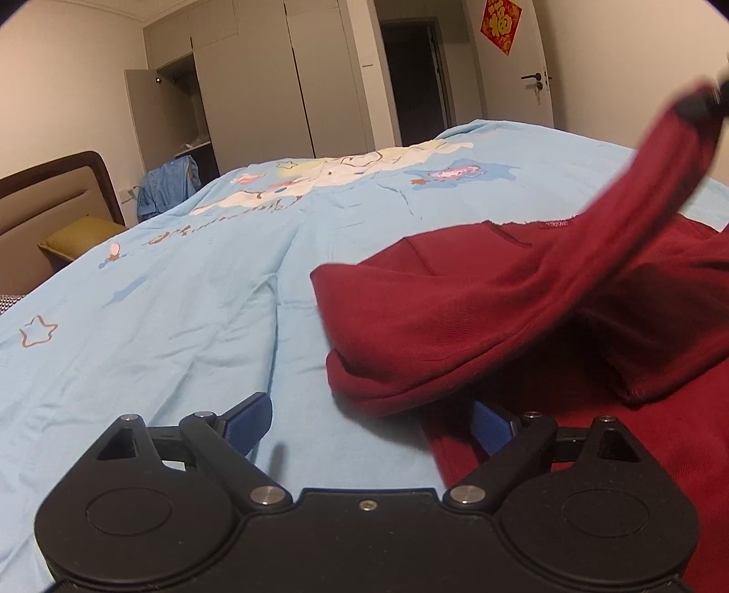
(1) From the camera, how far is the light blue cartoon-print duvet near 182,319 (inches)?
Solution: 11.8 inches
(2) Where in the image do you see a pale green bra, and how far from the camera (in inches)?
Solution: This photo doesn't show any pale green bra.
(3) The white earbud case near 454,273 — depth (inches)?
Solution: I can't answer that: there isn't a white earbud case in the photo.
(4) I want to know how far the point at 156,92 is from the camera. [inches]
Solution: 84.4 inches
